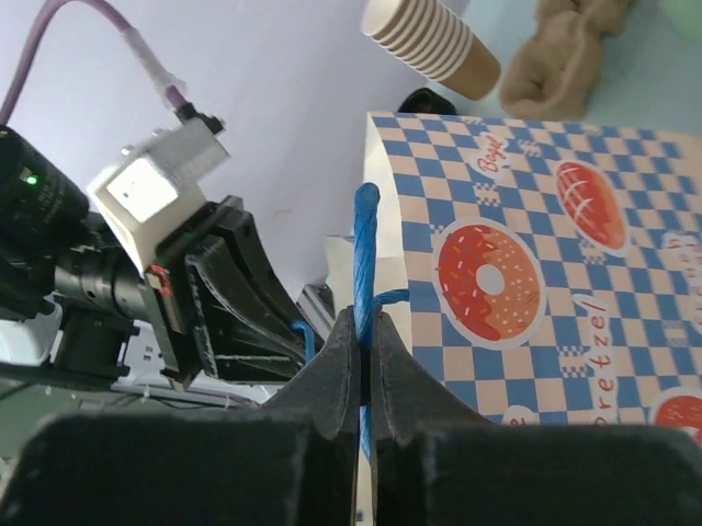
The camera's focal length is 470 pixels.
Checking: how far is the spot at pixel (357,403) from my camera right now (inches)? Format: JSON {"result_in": 3.0}
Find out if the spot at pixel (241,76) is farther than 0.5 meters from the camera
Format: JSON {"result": true}
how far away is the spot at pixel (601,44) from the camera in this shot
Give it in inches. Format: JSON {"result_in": 21.8}
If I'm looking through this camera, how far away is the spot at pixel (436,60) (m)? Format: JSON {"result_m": 0.622}
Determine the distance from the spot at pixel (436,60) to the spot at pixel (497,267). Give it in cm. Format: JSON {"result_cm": 51.9}
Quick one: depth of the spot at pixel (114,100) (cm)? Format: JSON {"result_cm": 72.2}
